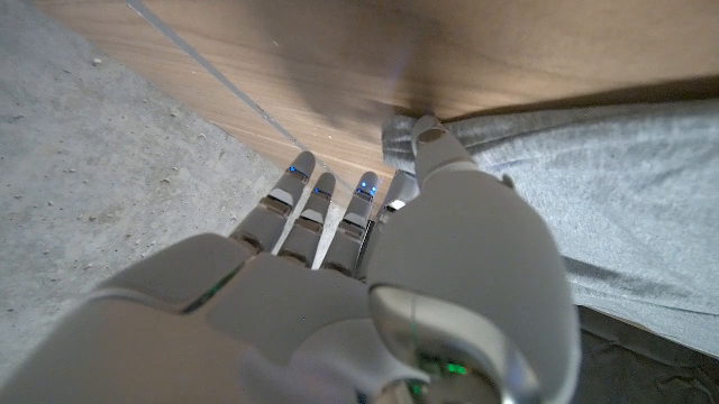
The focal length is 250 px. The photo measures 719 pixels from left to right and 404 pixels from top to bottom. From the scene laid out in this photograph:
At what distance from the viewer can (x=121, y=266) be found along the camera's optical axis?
1.238 feet

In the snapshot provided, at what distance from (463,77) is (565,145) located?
4.6cm

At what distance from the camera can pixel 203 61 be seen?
201mm

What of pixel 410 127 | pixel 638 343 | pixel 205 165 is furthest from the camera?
pixel 638 343

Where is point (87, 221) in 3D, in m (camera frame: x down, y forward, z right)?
(0.017, 0.332, -0.358)

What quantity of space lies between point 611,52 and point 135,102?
468 millimetres

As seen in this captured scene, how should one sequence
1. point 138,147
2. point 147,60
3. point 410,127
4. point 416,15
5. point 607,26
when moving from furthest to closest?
point 138,147 → point 147,60 → point 410,127 → point 416,15 → point 607,26

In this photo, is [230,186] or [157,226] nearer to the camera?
[157,226]

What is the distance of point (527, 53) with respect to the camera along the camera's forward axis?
8.5cm

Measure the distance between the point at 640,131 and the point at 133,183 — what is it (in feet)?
1.650

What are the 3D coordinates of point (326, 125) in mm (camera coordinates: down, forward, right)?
(-67, 216, -25)

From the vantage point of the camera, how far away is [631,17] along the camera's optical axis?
6.5cm

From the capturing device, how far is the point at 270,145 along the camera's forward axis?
0.393 m

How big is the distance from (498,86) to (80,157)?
1.487 feet

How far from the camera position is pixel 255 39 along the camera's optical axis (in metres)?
0.145

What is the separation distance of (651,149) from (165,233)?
0.538 m

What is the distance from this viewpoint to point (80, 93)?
0.297 meters

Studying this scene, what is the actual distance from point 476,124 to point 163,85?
0.398m

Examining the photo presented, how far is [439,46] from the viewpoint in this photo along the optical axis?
9.7 centimetres

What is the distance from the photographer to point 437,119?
5.01 inches

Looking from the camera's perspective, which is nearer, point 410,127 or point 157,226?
point 410,127

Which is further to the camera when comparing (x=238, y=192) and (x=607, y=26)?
(x=238, y=192)

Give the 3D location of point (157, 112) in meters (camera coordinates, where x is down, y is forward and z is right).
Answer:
(-0.128, 0.361, -0.286)
